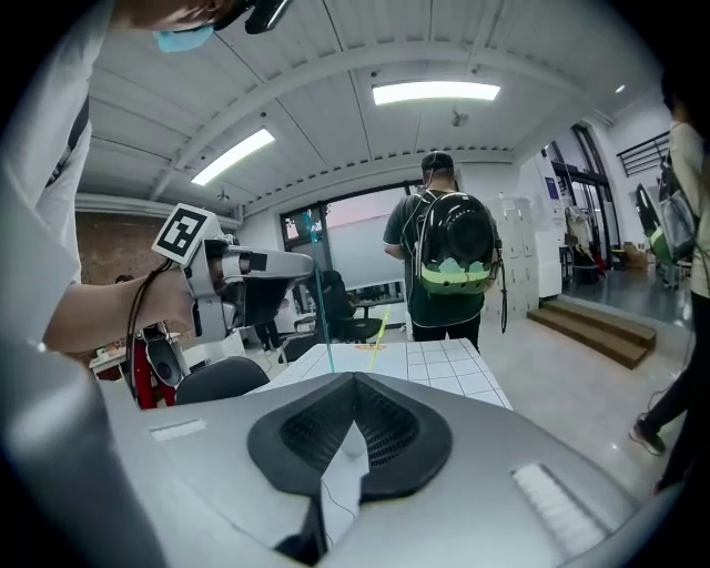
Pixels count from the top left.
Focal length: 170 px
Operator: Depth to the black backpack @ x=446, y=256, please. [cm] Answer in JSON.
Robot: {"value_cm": 57}
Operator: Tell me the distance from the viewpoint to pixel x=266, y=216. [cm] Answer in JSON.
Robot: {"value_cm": 311}
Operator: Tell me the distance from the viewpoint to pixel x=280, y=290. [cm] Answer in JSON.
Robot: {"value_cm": 21}
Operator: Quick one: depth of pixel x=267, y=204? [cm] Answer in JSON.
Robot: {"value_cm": 300}
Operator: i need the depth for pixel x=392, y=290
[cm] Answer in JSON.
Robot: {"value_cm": 320}
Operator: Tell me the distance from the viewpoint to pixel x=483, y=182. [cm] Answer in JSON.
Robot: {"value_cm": 225}
